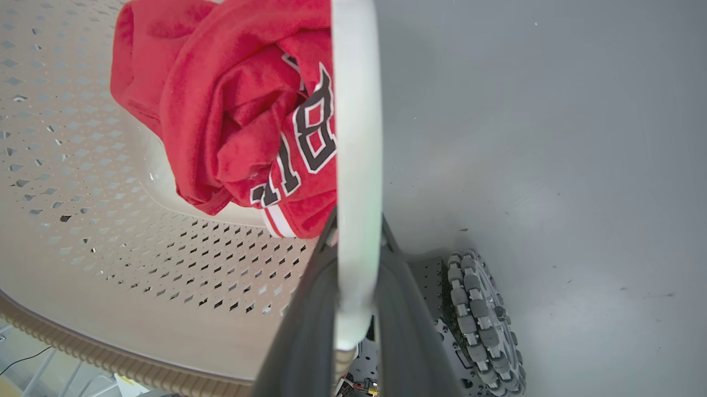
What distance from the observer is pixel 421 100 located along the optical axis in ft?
1.275

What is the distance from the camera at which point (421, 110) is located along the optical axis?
1.286 ft
